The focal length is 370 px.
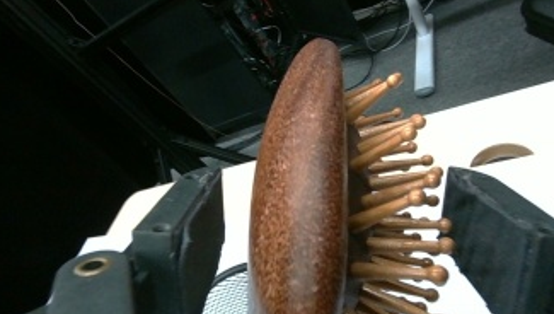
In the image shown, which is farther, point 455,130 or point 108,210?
point 108,210

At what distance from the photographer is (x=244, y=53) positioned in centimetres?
163.8

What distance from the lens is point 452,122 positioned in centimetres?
34.2

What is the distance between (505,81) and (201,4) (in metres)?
1.088

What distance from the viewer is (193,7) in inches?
55.00

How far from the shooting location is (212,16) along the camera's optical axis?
1.477 metres

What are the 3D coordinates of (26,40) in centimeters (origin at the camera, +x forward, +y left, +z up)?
(120.5, 77.3, 36.1)

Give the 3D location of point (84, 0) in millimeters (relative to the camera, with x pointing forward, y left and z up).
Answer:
(1341, 665, 541)

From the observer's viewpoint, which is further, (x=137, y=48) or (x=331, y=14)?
(x=331, y=14)

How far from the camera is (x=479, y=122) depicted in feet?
1.062

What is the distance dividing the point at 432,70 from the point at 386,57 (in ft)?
1.042

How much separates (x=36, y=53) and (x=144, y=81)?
13.40 inches

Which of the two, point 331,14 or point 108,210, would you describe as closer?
point 108,210

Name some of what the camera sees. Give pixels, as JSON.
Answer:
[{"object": "hairbrush", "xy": [299, 203]}]

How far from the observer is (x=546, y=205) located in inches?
8.81

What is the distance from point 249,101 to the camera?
1.671 meters

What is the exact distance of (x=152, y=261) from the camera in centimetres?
6.8

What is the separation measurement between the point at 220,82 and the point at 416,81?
2.616 ft
